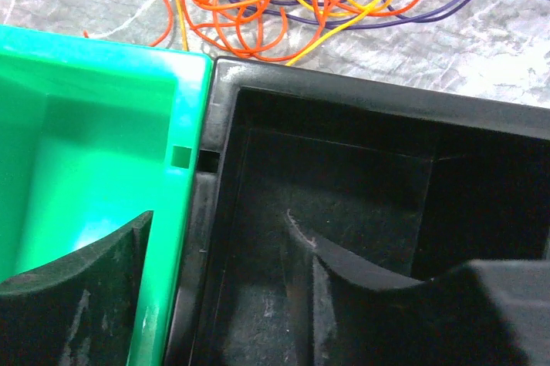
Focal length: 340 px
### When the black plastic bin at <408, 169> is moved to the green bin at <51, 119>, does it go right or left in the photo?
left

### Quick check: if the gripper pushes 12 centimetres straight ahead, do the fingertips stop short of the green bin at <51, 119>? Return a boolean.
False

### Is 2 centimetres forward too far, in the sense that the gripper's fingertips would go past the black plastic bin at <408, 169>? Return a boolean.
False

